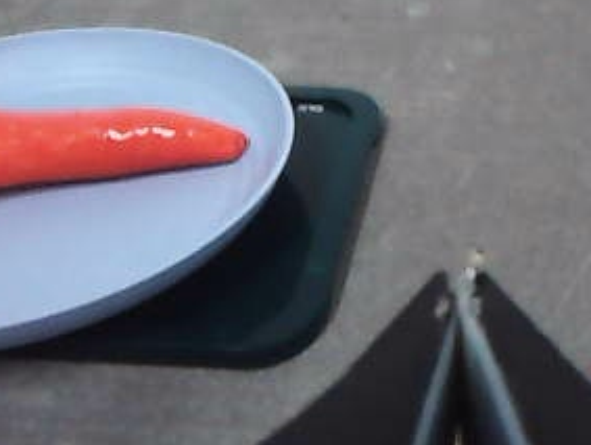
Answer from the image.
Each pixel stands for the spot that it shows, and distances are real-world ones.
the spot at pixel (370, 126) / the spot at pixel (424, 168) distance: 3.3 cm.
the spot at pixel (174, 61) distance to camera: 43.3 cm.
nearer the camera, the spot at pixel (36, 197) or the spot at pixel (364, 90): The spot at pixel (36, 197).
